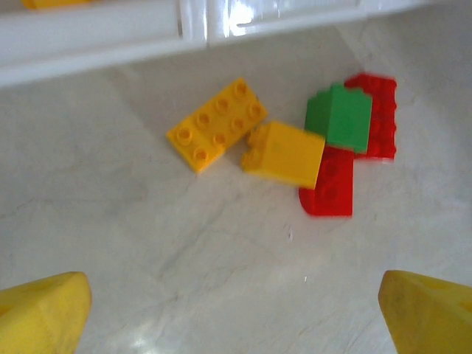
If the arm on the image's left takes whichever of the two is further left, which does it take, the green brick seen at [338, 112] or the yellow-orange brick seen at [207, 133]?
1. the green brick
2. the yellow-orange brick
2. the yellow-orange brick
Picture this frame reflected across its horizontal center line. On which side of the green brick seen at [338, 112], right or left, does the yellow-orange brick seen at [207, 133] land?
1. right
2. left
2. left
